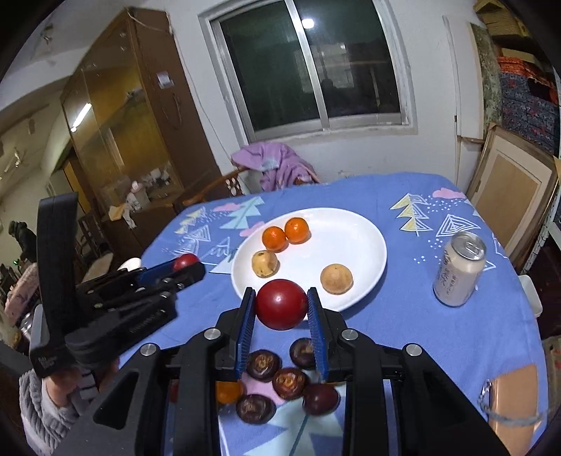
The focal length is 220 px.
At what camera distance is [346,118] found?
1.186m

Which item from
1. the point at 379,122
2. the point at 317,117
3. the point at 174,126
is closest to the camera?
the point at 174,126

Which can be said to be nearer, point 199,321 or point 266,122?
point 199,321

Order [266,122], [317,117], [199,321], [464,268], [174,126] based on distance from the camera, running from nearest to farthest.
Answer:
[464,268] → [199,321] → [174,126] → [317,117] → [266,122]

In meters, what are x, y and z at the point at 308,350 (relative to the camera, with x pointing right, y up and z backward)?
(0.031, -0.132, -0.230)

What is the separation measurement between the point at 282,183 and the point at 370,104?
31.64 inches

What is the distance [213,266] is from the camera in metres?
0.437

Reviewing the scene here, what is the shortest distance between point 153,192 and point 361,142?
1.481m

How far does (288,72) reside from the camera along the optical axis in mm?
1092

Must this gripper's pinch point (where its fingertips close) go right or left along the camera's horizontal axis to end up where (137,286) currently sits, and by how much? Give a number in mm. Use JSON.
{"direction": "left", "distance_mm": 139}

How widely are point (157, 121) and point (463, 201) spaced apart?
4.432 ft

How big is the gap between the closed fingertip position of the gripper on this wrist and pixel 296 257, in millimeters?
256

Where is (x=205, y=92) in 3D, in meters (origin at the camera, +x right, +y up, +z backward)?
(-0.511, 0.984, -1.138)

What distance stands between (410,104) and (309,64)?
26.20 inches

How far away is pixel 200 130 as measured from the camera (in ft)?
4.203

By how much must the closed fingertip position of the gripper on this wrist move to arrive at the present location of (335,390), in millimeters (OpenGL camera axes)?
(54, -120, -49)

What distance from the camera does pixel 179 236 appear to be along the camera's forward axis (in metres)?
0.583

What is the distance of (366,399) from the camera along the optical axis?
1.79 inches

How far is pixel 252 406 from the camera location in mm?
186

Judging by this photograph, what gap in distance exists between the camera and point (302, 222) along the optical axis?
39.8cm

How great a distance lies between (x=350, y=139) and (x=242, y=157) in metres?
0.657

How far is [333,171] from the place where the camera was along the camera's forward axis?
1326 millimetres

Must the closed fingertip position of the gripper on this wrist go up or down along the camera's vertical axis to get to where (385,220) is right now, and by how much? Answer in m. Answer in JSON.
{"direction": "up", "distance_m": 0.074}

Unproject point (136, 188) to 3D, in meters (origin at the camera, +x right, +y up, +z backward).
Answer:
(-0.931, 0.325, -1.134)

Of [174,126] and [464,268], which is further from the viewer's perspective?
[174,126]

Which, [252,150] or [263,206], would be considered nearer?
[263,206]

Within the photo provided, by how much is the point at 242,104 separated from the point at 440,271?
1.528m
